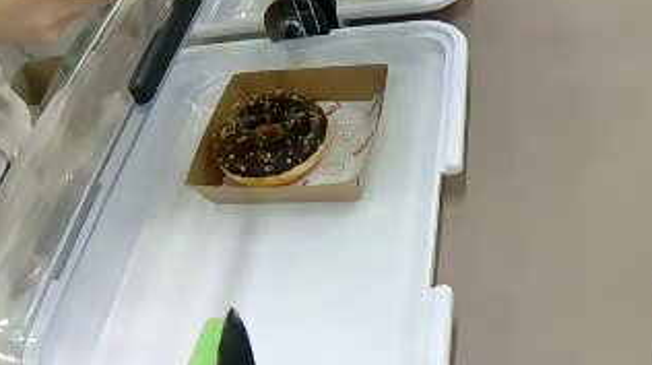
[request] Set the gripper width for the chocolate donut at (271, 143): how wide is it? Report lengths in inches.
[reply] Approximately 3.5 in
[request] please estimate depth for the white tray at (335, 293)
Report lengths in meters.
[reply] Approximately 0.487 m
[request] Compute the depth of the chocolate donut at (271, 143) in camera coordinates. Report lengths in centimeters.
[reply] Approximately 57.2 cm
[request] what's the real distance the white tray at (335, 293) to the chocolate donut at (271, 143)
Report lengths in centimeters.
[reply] Approximately 13.9 cm
